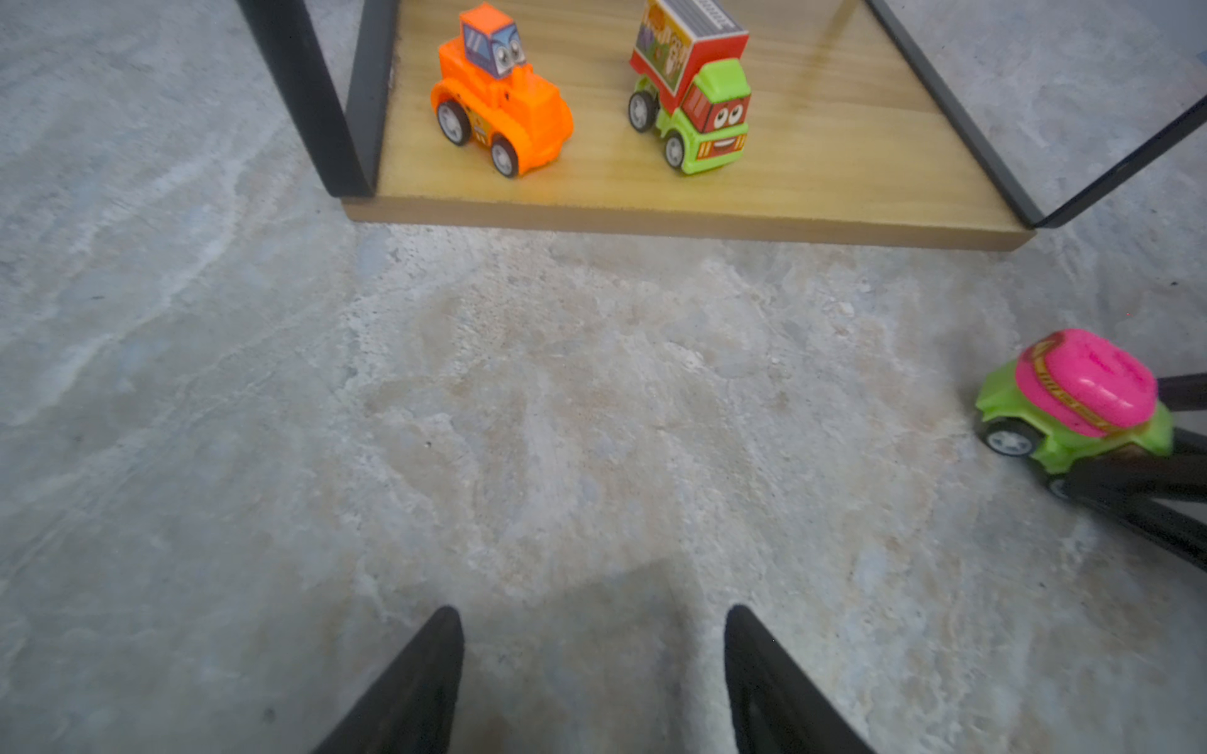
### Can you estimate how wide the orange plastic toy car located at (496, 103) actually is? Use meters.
Looks like 0.037 m.

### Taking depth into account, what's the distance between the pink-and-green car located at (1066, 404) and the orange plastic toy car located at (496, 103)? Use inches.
Around 7.7 in, point to point.

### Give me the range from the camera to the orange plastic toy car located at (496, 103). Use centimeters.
13.7 cm, roughly.

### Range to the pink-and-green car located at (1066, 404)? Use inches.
5.0 in, roughly.

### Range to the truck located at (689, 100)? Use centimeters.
Depth: 15.2 cm.

